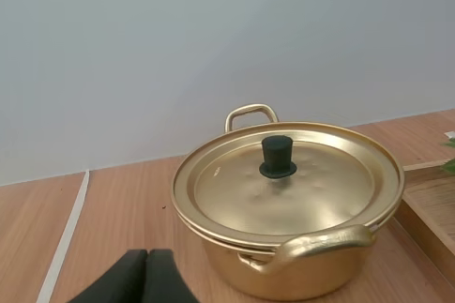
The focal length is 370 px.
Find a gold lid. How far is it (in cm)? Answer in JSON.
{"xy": [346, 182], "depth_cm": 26.0}
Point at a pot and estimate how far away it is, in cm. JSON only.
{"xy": [288, 201], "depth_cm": 25.2}
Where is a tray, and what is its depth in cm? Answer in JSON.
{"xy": [433, 214], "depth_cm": 31.1}
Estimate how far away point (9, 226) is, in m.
0.422
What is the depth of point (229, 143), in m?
0.342
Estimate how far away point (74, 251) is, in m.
0.362
